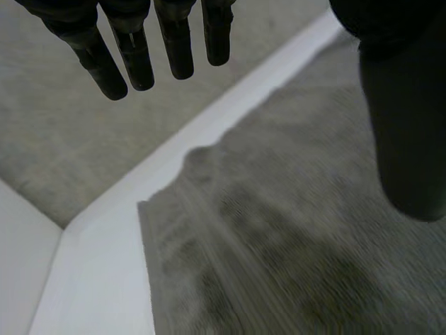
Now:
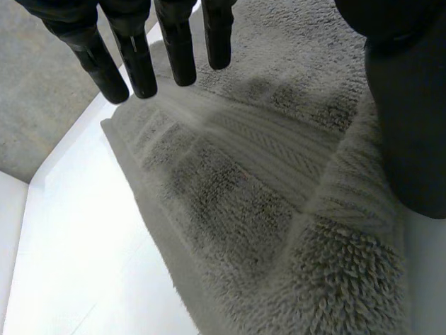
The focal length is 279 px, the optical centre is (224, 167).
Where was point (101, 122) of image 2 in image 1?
[138, 203]
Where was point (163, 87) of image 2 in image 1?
[192, 193]
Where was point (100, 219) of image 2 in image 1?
[119, 299]
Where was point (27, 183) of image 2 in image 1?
[62, 228]
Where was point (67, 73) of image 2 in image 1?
[120, 144]
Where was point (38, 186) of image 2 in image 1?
[72, 237]
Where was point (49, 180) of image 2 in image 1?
[83, 236]
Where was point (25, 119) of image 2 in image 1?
[77, 175]
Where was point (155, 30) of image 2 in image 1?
[198, 121]
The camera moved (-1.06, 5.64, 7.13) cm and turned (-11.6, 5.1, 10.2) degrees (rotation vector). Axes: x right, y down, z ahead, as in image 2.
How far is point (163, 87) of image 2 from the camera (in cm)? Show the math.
Match in image 1: (192, 193)
Lens distortion: small
Corrected for the turn = (192, 193) rotated by (11.6, -5.1, -10.2) degrees = (167, 144)
Parallax in y = 144 − 87 = 57 px
Pixels from centre = 144 − 167 = -23 px
Depth = (focal length × move down − pixels from centre × move ahead) / parallax = (279 × 5.64 − (-23) × 7.13) / 57 = (1573.56 − (-163.99)) / 57 = 1737.55 / 57 = 30.5 cm
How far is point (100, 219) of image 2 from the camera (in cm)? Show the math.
Match in image 1: (119, 299)
Lens distortion: small
Corrected for the turn = (119, 299) rotated by (11.6, -5.1, -10.2) degrees = (119, 256)
Parallax in y = 256 − 219 = 37 px
Pixels from centre = 256 − 167 = 89 px
Depth = (focal length × move down − pixels from centre × move ahead) / parallax = (279 × 5.64 − 89 × 7.13) / 37 = (1573.56 − 634.57) / 37 = 938.99 / 37 = 25.4 cm
